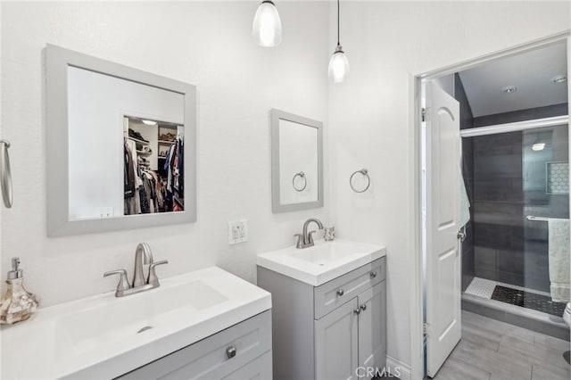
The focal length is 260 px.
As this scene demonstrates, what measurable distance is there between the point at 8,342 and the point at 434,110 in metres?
2.29

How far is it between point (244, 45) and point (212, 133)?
1.98ft

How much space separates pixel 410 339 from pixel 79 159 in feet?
6.80

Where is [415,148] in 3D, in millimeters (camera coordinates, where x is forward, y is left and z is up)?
(1641, -833, 266)

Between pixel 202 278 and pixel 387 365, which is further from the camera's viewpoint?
pixel 387 365

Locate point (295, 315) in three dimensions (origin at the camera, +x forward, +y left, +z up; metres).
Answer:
(1.35, -0.05, -0.66)

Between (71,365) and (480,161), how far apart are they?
155 inches

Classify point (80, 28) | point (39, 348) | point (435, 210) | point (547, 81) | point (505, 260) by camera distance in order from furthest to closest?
point (505, 260), point (547, 81), point (435, 210), point (80, 28), point (39, 348)

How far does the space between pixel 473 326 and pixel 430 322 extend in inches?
38.6

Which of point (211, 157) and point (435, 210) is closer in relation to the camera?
point (211, 157)

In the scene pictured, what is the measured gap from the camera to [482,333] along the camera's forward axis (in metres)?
2.19

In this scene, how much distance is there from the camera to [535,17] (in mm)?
1223

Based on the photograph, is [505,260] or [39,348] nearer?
[39,348]

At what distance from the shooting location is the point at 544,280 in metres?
2.72

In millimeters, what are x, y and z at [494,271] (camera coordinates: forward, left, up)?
(3064, -2507, -978)

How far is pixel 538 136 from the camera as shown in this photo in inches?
106

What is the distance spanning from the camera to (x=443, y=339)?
1.84 m

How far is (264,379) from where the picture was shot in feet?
3.34

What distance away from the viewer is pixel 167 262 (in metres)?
1.15

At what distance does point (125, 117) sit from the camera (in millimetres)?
1117

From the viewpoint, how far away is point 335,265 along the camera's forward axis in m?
1.38

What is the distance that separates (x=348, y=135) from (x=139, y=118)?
1417mm

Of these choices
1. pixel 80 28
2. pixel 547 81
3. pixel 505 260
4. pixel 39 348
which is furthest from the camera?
pixel 505 260
